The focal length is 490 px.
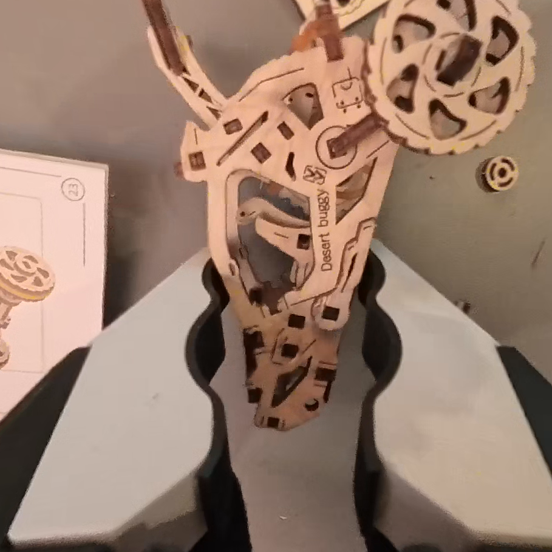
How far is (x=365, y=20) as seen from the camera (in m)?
0.17

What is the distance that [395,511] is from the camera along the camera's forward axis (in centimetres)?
6.7

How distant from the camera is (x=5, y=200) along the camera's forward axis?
0.14 metres

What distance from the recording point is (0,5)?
157mm

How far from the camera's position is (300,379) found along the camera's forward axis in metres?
0.12

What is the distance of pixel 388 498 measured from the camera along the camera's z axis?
6.7 cm

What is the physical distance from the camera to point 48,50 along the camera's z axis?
0.524ft

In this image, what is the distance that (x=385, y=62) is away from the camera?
0.09 m

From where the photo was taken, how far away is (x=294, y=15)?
0.17 metres
